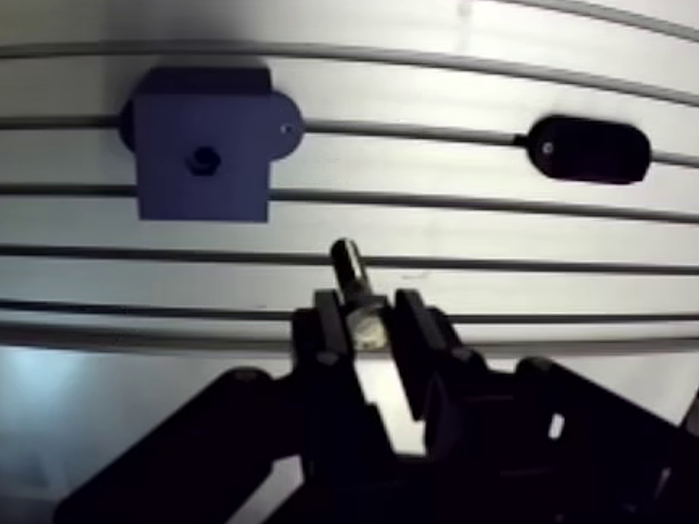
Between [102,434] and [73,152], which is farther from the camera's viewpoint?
[102,434]

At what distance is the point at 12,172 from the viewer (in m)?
0.38

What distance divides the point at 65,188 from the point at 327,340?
12.80 inches

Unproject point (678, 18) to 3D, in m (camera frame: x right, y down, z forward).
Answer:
(0.249, -0.175, 0.387)

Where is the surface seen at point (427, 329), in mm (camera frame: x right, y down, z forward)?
(20, 17, 156)

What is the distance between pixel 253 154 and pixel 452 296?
0.22m

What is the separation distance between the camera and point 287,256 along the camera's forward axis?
0.45m

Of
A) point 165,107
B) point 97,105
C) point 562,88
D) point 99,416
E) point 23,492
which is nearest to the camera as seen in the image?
point 165,107

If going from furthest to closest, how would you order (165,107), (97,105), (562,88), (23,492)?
(23,492), (562,88), (97,105), (165,107)

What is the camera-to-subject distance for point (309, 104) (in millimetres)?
390

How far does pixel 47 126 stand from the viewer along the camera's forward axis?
37.3 cm

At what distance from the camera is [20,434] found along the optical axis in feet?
1.60

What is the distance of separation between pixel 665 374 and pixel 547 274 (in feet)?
0.64

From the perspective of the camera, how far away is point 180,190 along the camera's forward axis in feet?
1.09

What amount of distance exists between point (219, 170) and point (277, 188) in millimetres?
93

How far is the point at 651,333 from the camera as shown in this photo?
0.54 metres

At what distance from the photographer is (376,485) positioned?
0.09m

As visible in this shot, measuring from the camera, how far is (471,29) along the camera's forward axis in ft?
1.24

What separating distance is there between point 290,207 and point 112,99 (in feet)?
0.46

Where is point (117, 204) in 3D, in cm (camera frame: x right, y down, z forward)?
(-16.0, -4.0, 40.7)

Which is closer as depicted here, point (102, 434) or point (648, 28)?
point (648, 28)

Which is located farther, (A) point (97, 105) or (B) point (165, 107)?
(A) point (97, 105)

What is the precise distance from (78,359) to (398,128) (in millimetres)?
301
